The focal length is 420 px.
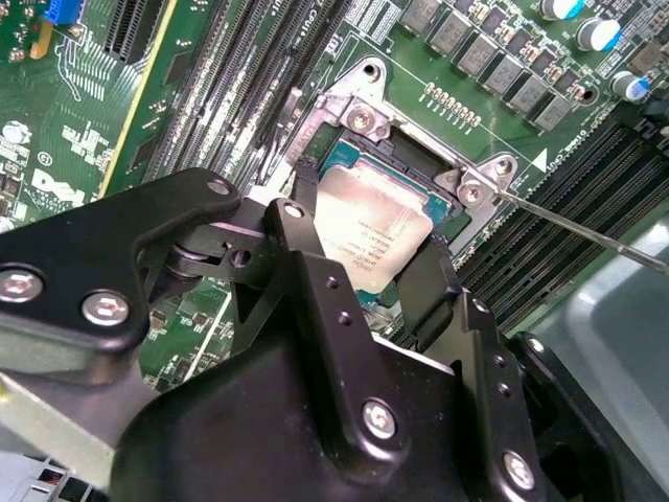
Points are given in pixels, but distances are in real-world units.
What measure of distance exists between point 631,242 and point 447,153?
0.09 metres

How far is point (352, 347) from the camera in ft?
0.24

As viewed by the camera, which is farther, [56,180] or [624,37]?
[56,180]

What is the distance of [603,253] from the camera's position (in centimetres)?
15.9

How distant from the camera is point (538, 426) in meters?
0.10

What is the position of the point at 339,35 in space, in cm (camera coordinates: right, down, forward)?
(0.2, -6.4, 12.3)

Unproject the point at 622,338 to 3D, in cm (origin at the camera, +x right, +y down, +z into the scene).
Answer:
(10.3, 3.2, 14.6)

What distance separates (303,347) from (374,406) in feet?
0.06

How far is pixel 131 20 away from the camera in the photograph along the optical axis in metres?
0.12

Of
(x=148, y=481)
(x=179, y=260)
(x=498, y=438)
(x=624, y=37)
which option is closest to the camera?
(x=148, y=481)

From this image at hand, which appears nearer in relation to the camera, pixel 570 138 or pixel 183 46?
pixel 183 46

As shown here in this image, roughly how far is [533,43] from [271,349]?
11.8 cm

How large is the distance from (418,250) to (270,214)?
6.4 cm

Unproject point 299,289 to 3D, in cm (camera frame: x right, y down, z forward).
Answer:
(-0.7, 0.8, 8.2)

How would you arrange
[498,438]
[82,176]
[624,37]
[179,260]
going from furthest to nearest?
[82,176] > [624,37] > [179,260] > [498,438]

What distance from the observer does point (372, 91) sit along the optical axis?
0.427 ft

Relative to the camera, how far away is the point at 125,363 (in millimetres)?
61

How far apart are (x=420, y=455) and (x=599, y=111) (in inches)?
4.90

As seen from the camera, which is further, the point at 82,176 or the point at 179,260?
the point at 82,176

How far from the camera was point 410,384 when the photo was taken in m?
0.08

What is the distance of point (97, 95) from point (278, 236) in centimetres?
8.8

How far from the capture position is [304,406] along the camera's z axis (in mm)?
65

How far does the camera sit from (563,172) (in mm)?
145
